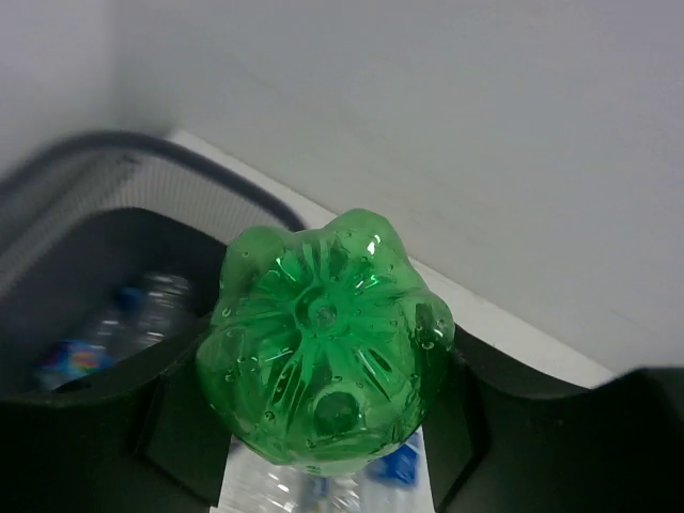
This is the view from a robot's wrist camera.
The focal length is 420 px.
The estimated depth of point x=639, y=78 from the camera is 46 cm.
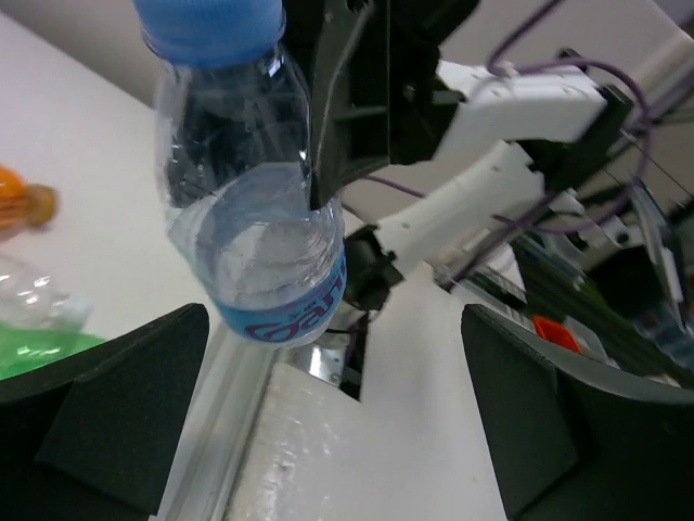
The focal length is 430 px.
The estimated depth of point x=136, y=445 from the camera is 10 cm.
